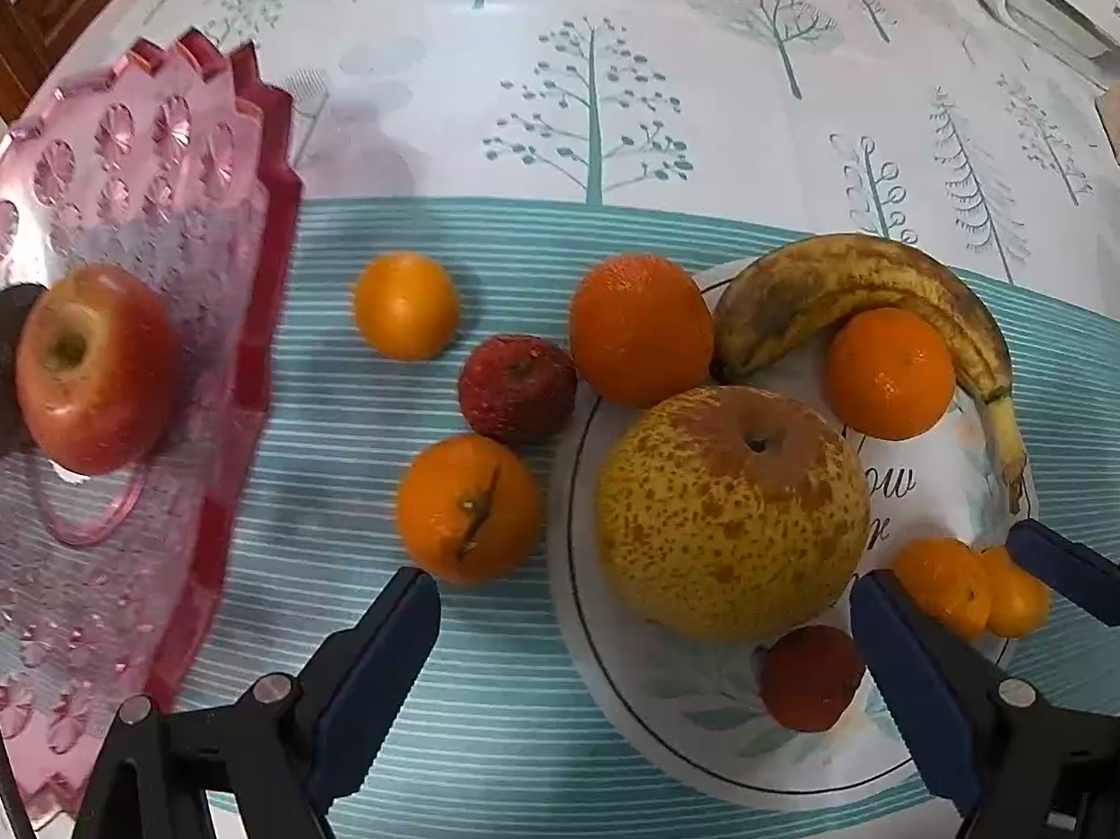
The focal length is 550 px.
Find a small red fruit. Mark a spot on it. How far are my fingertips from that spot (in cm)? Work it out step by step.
Where the fingertips would meet: at (638, 570), depth ≈ 13.1 cm
Small red fruit: at (515, 382), depth ≈ 14.8 cm
Forward = object depth - fingertip depth = 14.8 - 13.1 = 1.7 cm
Right of the fingertips ≈ -3.4 cm
Down from the fingertips ≈ -4.7 cm
Total distance = sqrt(forward^2 + right^2 + down^2) = sqrt(1.7^2 + (-3.4)^2 + (-4.7)^2) = 6.0 cm
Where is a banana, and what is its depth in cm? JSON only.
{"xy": [803, 285], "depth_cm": 16.8}
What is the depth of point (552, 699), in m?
0.15
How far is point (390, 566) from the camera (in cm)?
15.2
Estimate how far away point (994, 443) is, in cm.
18.8
